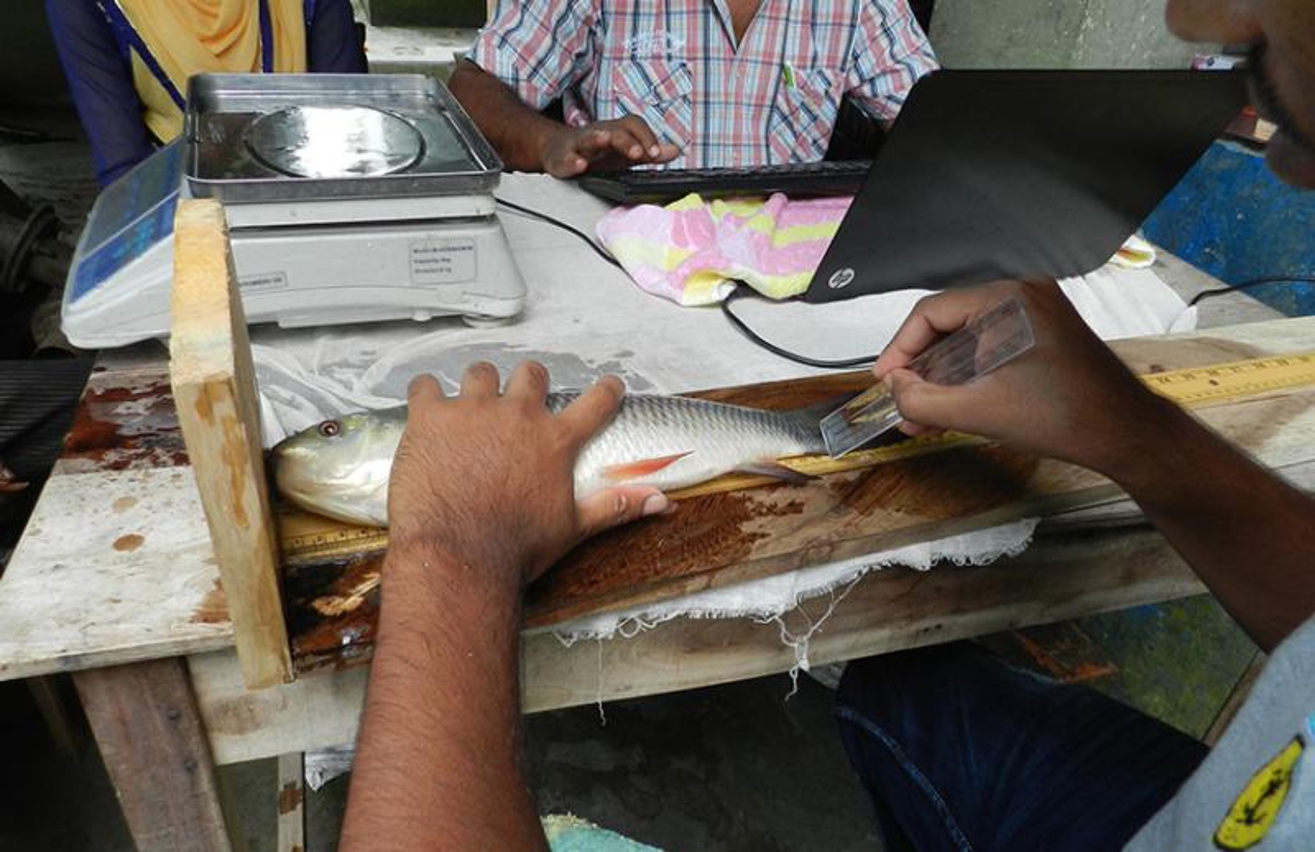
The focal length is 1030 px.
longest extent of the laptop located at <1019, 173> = 37 cm
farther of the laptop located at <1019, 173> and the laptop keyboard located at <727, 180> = the laptop keyboard
